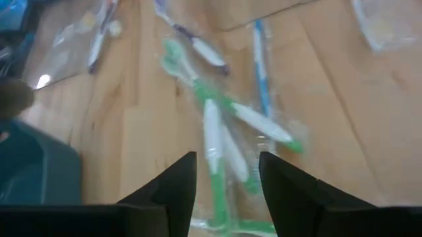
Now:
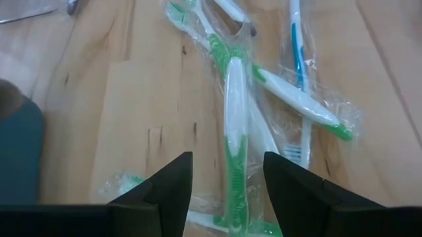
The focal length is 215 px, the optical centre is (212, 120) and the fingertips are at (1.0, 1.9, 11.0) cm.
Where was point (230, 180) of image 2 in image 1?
[213, 192]
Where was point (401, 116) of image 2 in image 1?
[344, 129]
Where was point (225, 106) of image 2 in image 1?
[206, 137]
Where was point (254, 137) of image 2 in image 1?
[228, 158]
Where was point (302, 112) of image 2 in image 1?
[265, 134]
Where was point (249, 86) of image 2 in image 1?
[223, 119]
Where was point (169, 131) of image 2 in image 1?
[171, 159]
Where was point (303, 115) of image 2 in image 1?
[267, 137]
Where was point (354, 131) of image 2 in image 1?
[305, 146]
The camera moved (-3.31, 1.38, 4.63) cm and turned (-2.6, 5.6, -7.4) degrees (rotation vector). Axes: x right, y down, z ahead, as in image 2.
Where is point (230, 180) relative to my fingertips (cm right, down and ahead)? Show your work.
Match in image 1: (213, 192)
Lens distortion: small
With the camera's turn undone = (213, 192) rotated by (2.6, -5.6, 7.4) degrees = (184, 180)
Shift in x = 184 - 230 = -46 px
Pixels from centre = 184 - 212 = -28 px
Depth = (focal length * move right - pixels from centre * move ahead) / shift = (215 * (-3.31) - (-28) * 4.63) / (-46) = (-711.65 - (-129.64)) / (-46) = -582.01 / (-46) = 12.7 cm
Right of the camera = (x - centre x) * depth / focal length = (230 - 212) * 12.7 / 215 = 1.1 cm
Down from the camera = (y - centre y) * depth / focal length = (180 - 120) * 12.7 / 215 = 3.5 cm
From the fingertips = (right, down, depth) - fingertips = (1.1, 3.5, 12.7) - (1.0, 1.9, 11.0) = (0.1, 1.6, 1.7) cm
Between the fingers? no
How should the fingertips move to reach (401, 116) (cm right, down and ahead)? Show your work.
Match in image 1: (344, 129)
Lens distortion: small
With the camera's turn undone = (344, 129) rotated by (2.6, -5.6, 7.4) degrees = (315, 134)
Shift in x = 315 - 401 = -86 px
Pixels from centre = 315 - 212 = 103 px
Depth = (focal length * move right - pixels from centre * move ahead) / shift = (215 * (-3.31) - 103 * 4.63) / (-86) = (-711.65 - 476.89) / (-86) = -1188.54 / (-86) = 13.8 cm
Right of the camera: about 12.3 cm
Down from the camera: about -0.2 cm
From the fingertips = (right, down, depth) - fingertips = (12.3, -0.2, 13.8) - (1.0, 1.9, 11.0) = (11.3, -2.1, 2.8) cm
Between the fingers? no
